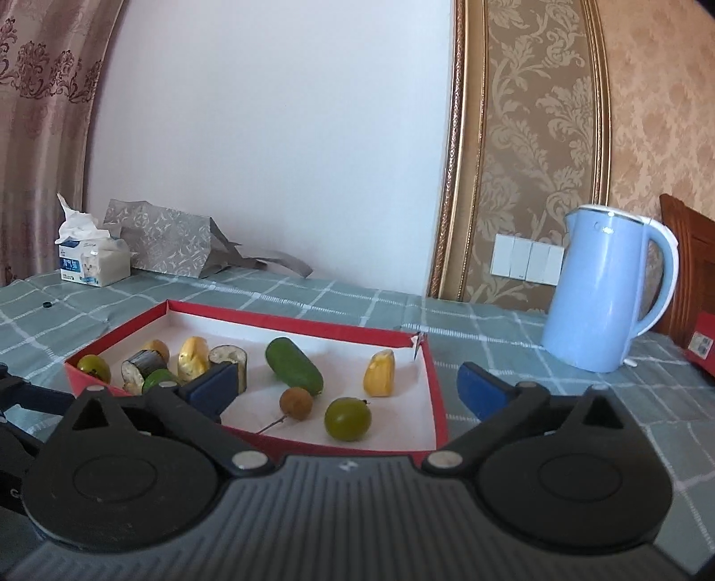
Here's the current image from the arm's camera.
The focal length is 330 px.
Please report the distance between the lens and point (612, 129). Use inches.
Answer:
21.9
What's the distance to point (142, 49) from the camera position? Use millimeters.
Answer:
822
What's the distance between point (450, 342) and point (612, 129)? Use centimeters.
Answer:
69.2
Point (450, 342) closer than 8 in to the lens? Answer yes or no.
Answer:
No
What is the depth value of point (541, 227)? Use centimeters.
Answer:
64.7
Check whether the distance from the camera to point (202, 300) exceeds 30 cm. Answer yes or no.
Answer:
Yes
